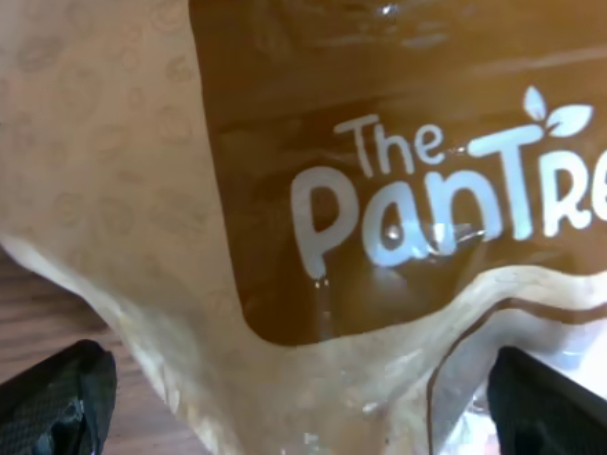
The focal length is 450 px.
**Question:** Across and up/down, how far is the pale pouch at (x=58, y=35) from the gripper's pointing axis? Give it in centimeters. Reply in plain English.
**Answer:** To center the pale pouch at (x=58, y=35) on the tool axis, the gripper moves 3.9 centimeters to the left and 6.5 centimeters up.

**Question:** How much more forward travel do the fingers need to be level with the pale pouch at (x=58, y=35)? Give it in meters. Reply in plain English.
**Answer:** The along-axis distance from the fingertips to the pale pouch at (x=58, y=35) works out to 0.009 meters.

